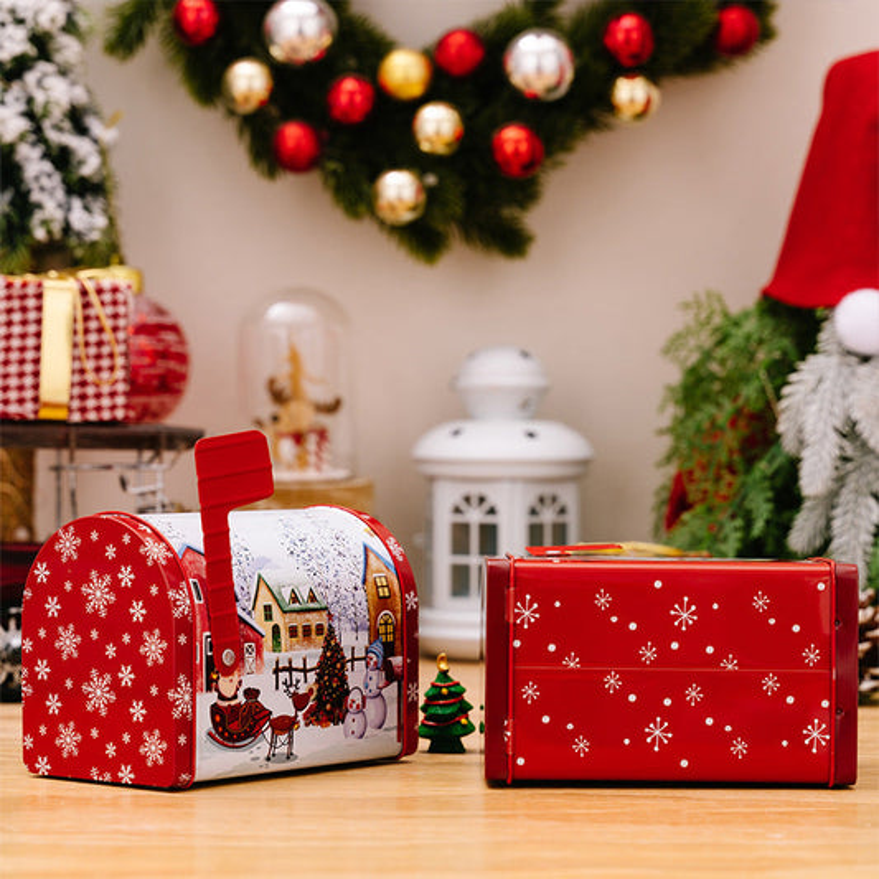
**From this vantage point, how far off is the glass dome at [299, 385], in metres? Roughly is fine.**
1.31 m

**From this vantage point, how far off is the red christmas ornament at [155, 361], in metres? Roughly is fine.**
1.20 m

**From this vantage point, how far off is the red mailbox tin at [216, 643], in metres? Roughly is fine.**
0.88 m

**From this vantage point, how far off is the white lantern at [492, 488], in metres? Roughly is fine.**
1.26 m

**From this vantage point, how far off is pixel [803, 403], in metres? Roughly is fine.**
1.15 m

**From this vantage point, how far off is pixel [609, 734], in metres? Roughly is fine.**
0.90 m

